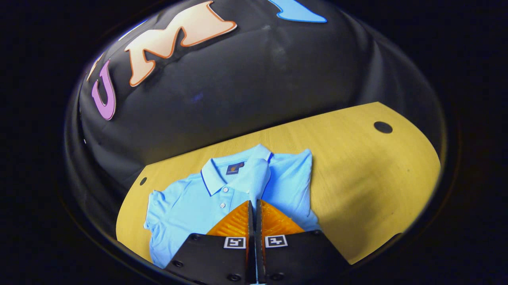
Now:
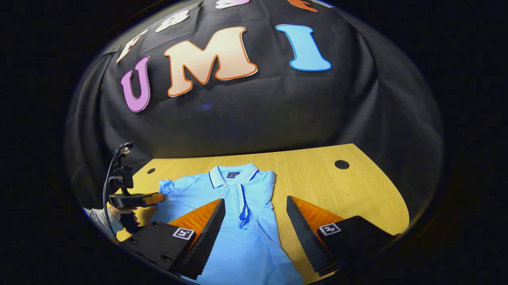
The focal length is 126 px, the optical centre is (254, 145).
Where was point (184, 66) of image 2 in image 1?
[144, 50]
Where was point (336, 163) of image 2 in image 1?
[376, 126]
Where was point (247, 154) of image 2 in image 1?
[251, 133]
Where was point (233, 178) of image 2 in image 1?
[236, 173]
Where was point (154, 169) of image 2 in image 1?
[145, 178]
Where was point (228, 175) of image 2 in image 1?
[229, 171]
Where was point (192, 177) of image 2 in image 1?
[181, 182]
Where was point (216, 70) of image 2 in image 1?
[181, 39]
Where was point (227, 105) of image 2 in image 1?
[204, 72]
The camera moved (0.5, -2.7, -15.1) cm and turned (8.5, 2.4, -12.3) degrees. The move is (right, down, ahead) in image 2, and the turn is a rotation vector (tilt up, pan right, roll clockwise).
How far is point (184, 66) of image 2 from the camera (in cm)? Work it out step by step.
In image 1: (144, 50)
Lens distortion: too large to triangulate
Depth by eye ~ 32.1 cm
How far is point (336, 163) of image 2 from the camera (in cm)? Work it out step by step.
In image 1: (376, 126)
Lens distortion: too large to triangulate
Depth by eye ~ 35.8 cm
